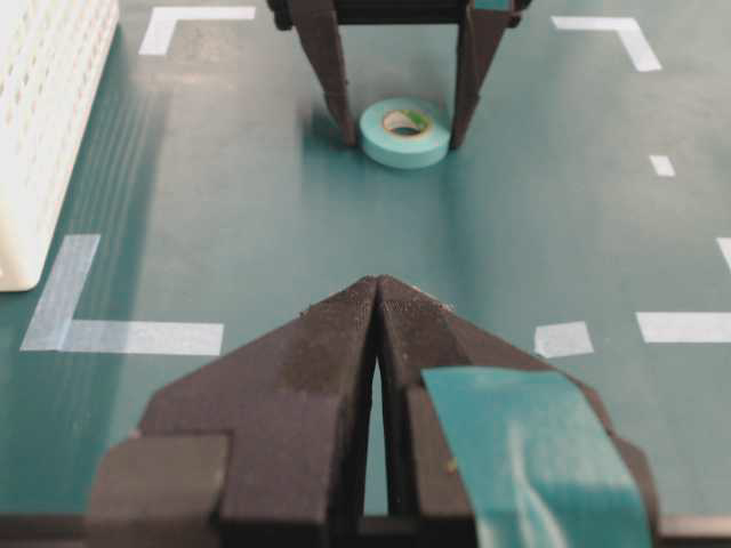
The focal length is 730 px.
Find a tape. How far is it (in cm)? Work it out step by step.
Location: (404, 131)
Edge pixels: (361, 133), (449, 133)
Apparent size = 449 − 361 = 88 px
True size ≈ 5.0 cm
Depth = focal length × true size / apparent size = 730 × 5.0 / 88 = 41.5 cm
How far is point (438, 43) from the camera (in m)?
0.50
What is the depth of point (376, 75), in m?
0.47
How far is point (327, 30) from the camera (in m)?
0.36
